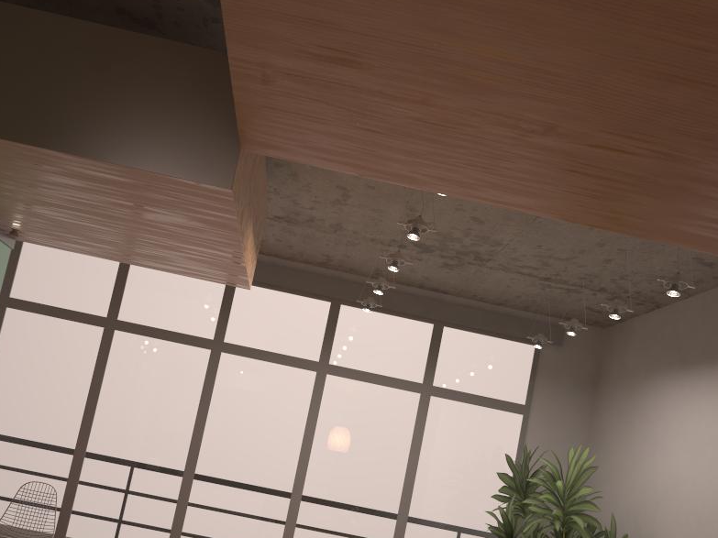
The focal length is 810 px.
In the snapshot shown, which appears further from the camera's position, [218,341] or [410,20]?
[218,341]

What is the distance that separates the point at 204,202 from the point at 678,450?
416 centimetres

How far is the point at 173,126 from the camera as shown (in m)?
3.42

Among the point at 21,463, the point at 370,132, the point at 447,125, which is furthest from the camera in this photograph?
the point at 21,463

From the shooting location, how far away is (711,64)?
2.16 metres

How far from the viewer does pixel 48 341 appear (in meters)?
7.47

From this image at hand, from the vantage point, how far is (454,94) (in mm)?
2589

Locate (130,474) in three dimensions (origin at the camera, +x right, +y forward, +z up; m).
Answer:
(-2.11, 7.27, -1.89)

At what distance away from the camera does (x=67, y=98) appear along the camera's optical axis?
340 cm

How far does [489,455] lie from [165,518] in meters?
3.10

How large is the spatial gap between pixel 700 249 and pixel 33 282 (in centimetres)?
607

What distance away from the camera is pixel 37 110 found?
338 cm

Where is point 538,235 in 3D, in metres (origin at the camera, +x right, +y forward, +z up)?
(1.24, 5.66, 0.23)

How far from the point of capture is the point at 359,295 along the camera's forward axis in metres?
7.80

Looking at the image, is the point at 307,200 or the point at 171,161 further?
the point at 307,200

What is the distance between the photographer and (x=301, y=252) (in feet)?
24.5

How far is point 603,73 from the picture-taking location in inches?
90.6

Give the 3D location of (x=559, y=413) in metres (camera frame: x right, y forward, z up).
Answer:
(1.95, 7.79, -1.40)

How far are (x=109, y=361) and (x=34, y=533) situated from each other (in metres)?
1.70

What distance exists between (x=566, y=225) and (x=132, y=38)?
3.03 m

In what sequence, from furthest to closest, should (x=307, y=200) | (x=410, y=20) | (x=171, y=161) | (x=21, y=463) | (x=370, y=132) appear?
(x=21, y=463)
(x=307, y=200)
(x=171, y=161)
(x=370, y=132)
(x=410, y=20)

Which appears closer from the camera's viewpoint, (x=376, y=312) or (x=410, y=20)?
(x=410, y=20)

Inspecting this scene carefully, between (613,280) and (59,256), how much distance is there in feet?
16.4
